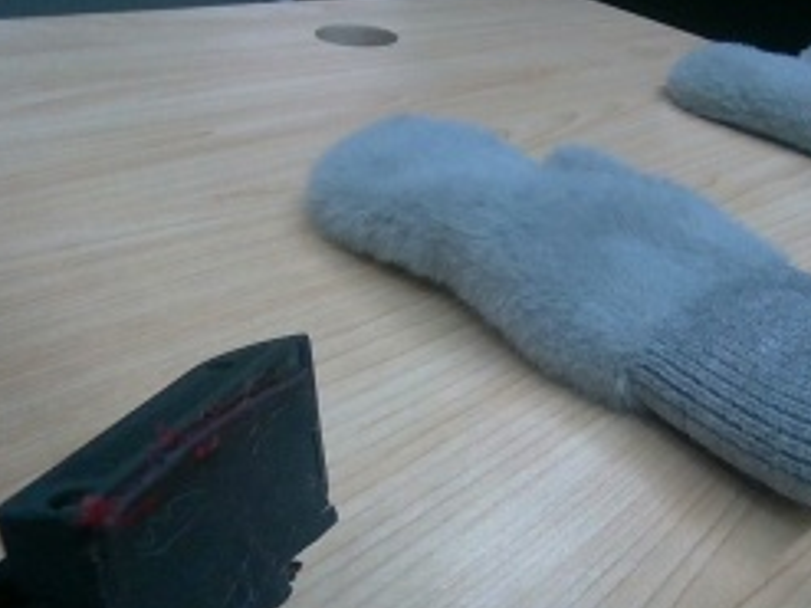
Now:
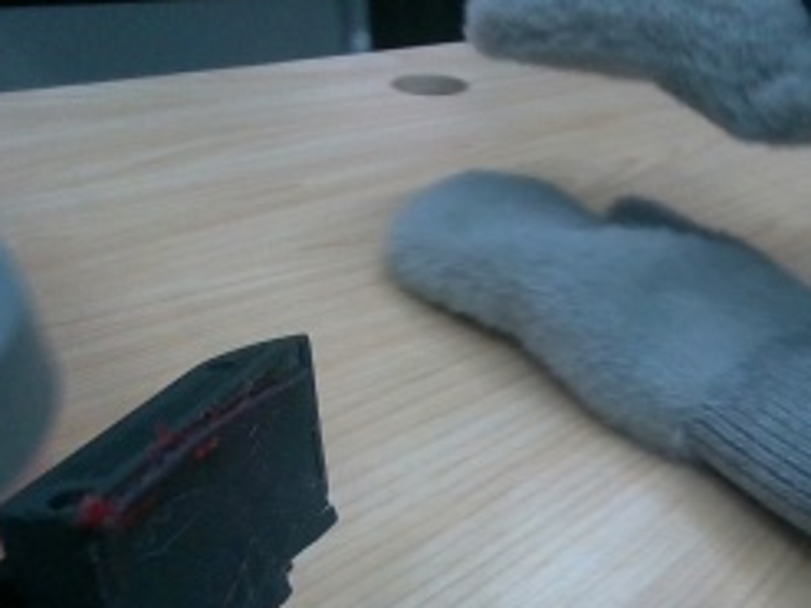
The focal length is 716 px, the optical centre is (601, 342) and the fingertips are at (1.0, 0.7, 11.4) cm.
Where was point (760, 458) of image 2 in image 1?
[707, 402]
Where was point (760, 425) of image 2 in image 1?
[707, 369]
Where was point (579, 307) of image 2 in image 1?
[516, 251]
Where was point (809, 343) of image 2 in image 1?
[755, 287]
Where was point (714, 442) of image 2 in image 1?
[659, 387]
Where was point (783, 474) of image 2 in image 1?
[731, 418]
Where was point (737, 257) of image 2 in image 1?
[679, 204]
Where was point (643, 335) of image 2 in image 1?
[583, 279]
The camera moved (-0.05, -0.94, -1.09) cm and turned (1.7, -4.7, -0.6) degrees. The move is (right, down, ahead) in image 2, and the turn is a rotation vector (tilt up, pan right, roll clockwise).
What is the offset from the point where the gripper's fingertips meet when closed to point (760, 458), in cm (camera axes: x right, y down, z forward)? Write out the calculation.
In image 1: (707, 402)
Lens distortion: small
Without the rotation = (707, 402) rotated by (-1.7, 4.7, 0.6) degrees = (768, 426)
Shift in y = 426 - 458 = -32 px
Pixels from centre = 426 - 342 = 84 px
Depth = (focal length · move down - pixels from centre · move ahead) / shift = (716 · (-0.94) - 84 · (-1.09)) / (-32) = (-673.04 - (-91.56)) / (-32) = -581.48 / (-32) = 18.2 cm
Right of the camera = (x - centre x) · depth / focal length = (760 - 601) · 18.2 / 716 = 4.0 cm
Down from the camera = (y - centre y) · depth / focal length = (458 - 342) · 18.2 / 716 = 2.9 cm
From the fingertips = (right, down, depth) - fingertips = (4.0, 2.9, 18.2) - (1.0, 0.7, 11.4) = (3.0, 2.2, 6.8) cm
Would closing now pinch that exact spot? no
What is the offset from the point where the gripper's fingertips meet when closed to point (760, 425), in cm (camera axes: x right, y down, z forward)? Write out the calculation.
In image 1: (707, 369)
Lens distortion: small
Without the rotation = (707, 369) rotated by (-1.7, 4.7, 0.6) degrees = (768, 392)
Shift in y = 392 - 425 = -33 px
Pixels from centre = 392 - 342 = 50 px
Depth = (focal length · move down - pixels from centre · move ahead) / shift = (716 · (-0.94) - 50 · (-1.09)) / (-33) = (-673.04 - (-54.5)) / (-33) = -618.54 / (-33) = 18.7 cm
Right of the camera = (x - centre x) · depth / focal length = (760 - 601) · 18.7 / 716 = 4.2 cm
Down from the camera = (y - centre y) · depth / focal length = (425 - 342) · 18.7 / 716 = 2.2 cm
From the fingertips = (right, down, depth) - fingertips = (4.2, 2.2, 18.7) - (1.0, 0.7, 11.4) = (3.2, 1.5, 7.3) cm
Would closing now pinch that exact spot? no
